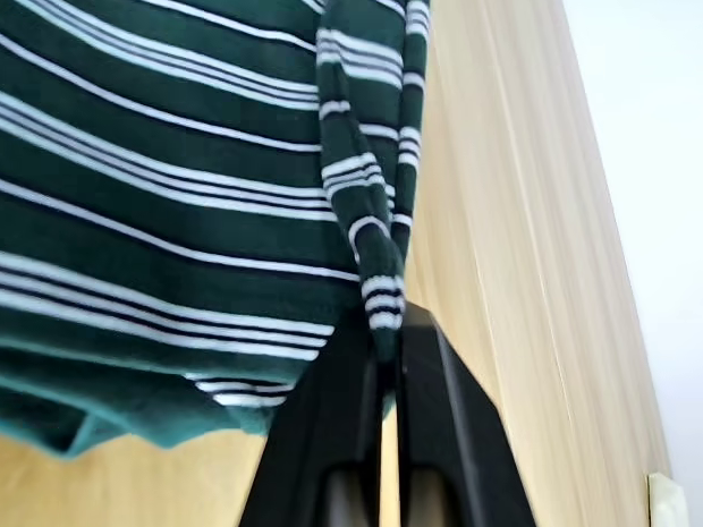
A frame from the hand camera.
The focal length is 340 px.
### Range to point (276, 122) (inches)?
5.1 in.

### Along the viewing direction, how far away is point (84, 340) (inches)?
3.7 in.

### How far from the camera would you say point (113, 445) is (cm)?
9.8 cm.

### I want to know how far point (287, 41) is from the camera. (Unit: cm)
14.0 cm.

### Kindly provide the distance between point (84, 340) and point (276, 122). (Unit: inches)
3.6 in.

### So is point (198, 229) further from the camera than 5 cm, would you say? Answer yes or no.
Yes.

